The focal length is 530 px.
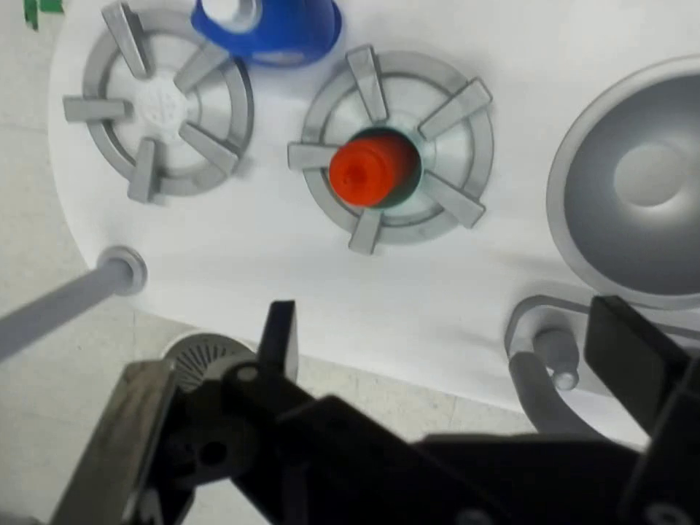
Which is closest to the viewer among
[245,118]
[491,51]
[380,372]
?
[491,51]

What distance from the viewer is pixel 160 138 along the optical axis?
0.42 meters

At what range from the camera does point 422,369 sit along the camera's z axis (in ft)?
1.44

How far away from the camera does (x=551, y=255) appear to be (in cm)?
38.8

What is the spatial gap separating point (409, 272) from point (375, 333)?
6.1 cm

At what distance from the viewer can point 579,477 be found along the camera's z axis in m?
0.09

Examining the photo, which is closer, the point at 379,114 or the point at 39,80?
the point at 379,114

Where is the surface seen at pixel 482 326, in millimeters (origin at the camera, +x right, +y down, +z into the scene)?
(103, 50, 415)

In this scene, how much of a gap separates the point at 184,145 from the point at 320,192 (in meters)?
0.12

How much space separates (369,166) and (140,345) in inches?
43.09

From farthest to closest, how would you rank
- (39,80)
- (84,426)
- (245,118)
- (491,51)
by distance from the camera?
(84,426)
(39,80)
(245,118)
(491,51)

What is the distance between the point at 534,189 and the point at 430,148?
0.08m

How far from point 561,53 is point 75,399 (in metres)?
1.38

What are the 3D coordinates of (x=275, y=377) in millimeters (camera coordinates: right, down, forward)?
(-16, 25, 115)

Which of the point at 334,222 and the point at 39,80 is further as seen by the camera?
the point at 39,80

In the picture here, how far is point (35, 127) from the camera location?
1100mm

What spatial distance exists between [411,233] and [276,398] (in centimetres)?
30.7

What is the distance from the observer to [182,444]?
0.357 ft

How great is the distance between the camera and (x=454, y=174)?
38.6 centimetres

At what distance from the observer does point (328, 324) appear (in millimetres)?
444

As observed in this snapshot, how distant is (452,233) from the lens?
0.40 m

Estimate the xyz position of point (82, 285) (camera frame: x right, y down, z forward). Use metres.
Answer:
(-0.207, 0.018, 0.414)

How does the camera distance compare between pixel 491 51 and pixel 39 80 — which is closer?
pixel 491 51
